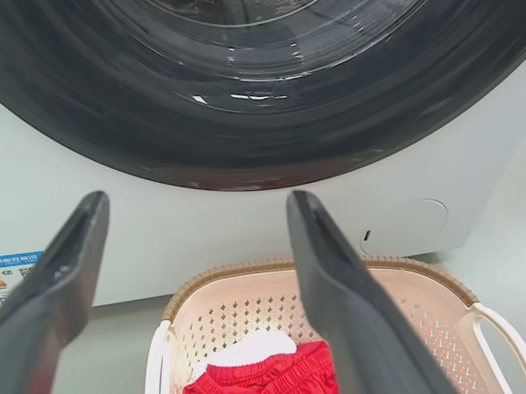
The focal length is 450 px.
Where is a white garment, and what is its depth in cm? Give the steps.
Position in the image: (267, 342)
Endpoints: (198, 363), (290, 337)
Size in the image = √((290 − 198)² + (363 − 337)²) = 96 px
Physical size ≈ 10.4 cm
Distance = focal length × physical size ÷ size in the image = 450 × 10.4 ÷ 96 = 48.8 cm
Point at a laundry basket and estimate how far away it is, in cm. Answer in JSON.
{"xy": [235, 301], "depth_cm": 45.3}
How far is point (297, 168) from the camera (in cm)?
39.0
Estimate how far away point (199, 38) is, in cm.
35.5
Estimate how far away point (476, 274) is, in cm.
64.7
